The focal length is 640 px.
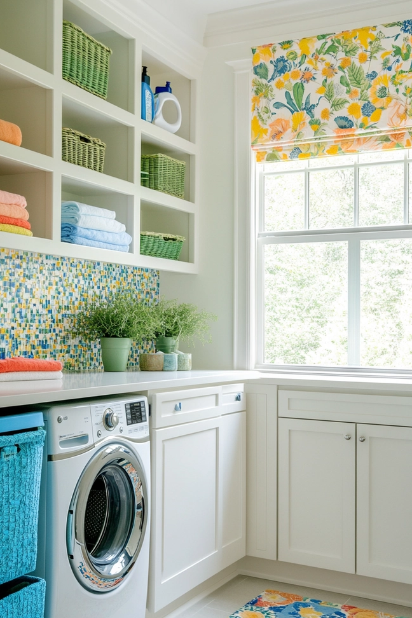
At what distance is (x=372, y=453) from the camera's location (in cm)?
281

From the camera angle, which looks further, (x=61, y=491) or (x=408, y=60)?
(x=408, y=60)

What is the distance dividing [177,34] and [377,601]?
2936 mm

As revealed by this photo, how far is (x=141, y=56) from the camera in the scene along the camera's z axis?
3185mm

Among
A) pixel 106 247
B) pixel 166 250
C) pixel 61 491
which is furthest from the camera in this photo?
pixel 166 250

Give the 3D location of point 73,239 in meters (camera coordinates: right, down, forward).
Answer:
(-0.56, -0.29, 2.71)

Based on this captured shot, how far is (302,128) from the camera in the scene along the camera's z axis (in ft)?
10.9

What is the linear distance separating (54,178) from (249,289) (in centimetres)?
132

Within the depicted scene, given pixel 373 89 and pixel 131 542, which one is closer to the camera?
pixel 131 542

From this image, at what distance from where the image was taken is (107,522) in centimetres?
225

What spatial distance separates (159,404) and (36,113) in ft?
4.11

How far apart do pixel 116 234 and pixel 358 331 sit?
1332 millimetres

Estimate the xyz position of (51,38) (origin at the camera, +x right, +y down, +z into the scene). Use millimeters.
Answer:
(-608, -1062, 2545)

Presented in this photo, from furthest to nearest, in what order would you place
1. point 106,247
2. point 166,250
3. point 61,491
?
point 166,250
point 106,247
point 61,491

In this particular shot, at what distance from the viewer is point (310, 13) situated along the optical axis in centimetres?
333

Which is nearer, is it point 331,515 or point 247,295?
point 331,515

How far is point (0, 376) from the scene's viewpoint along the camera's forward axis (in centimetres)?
214

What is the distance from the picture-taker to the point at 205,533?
108 inches

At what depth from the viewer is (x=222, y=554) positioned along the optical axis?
2873 millimetres

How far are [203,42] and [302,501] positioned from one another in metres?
2.52

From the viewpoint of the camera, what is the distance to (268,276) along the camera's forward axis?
3.57 metres

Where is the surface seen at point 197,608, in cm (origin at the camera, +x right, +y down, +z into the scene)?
(-4, 127, 272)

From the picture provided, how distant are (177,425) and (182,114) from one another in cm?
191
